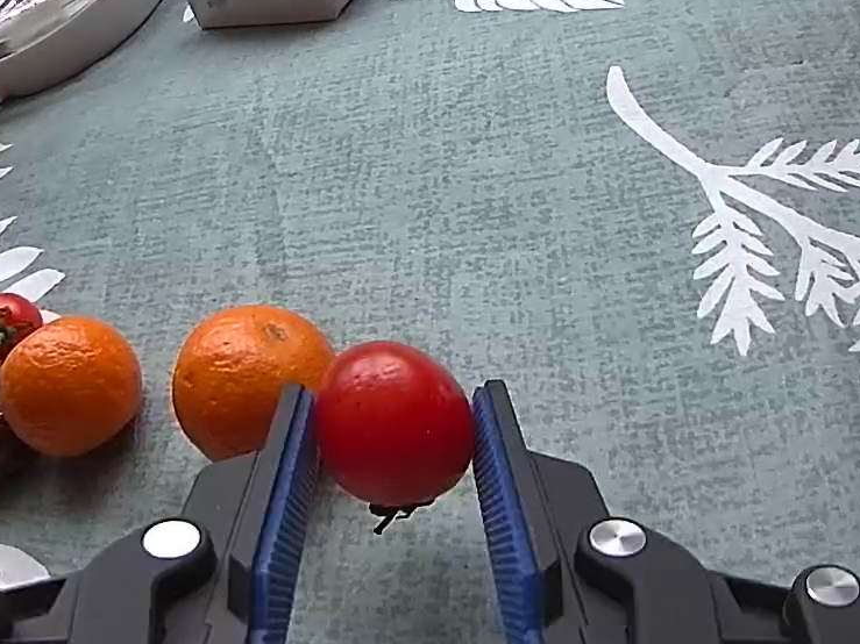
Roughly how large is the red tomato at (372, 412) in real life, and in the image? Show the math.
Physical size ~ 2.7 cm
Edges: (324, 379), (460, 473)
Size in pixels = sqrt((460 - 324)**2 + (473 - 379)**2) = 165 px
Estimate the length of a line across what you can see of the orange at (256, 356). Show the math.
Physical size ~ 3.7 cm
Edges: (182, 430), (300, 315)
Size in pixels = sqrt((300 - 182)**2 + (430 - 315)**2) = 165 px
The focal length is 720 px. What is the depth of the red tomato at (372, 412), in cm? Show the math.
Distance from the camera = focal length * physical size / size in pixels = 720 * 2.7 / 165 = 11.8 cm
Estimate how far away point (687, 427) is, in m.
0.135
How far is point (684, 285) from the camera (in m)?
0.160
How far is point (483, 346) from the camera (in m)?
0.166
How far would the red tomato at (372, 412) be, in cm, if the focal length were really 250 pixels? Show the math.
Distance from the camera = focal length * physical size / size in pixels = 250 * 2.7 / 165 = 4.1 cm
